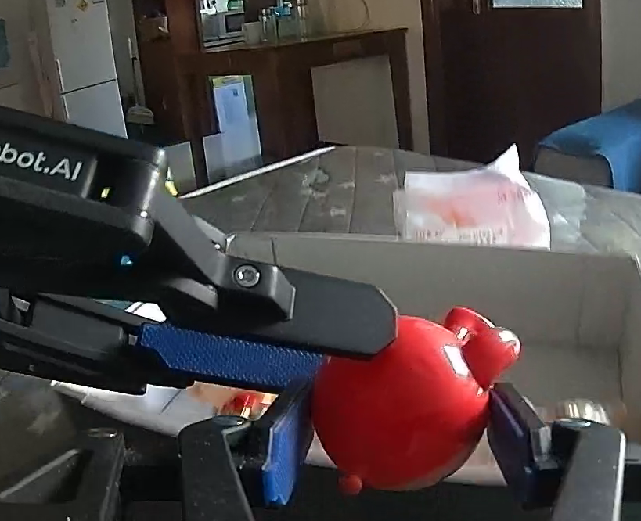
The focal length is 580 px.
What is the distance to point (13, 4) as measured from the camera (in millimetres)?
3705

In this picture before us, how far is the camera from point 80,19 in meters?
3.774

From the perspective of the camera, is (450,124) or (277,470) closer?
(277,470)

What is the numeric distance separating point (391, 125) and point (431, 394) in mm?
2730

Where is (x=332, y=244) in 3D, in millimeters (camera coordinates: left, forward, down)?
(-8, 383, -10)

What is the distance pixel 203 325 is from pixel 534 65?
2.475 metres

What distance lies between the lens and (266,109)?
126.37 inches

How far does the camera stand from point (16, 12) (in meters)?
3.738

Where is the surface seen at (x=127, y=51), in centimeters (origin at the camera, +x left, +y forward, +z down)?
(161.2, 434.8, -167.4)

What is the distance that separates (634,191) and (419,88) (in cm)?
145.6

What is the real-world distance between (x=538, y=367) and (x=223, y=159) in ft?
11.105

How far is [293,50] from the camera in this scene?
2251 millimetres

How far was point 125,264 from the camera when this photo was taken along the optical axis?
109 millimetres

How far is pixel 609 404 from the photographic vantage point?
11.26 inches

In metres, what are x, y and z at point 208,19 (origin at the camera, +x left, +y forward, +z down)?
(0.889, 4.102, -1.810)

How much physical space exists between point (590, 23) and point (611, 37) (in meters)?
0.101

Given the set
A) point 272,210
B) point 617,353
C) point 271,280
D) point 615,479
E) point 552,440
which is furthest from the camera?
point 272,210

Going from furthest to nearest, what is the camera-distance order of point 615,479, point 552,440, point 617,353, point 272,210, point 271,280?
point 272,210, point 617,353, point 271,280, point 552,440, point 615,479

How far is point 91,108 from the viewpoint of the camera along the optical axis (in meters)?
3.967

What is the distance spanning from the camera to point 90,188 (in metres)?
0.096

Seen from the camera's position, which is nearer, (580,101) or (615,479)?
(615,479)

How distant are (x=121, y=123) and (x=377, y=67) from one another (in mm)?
2211
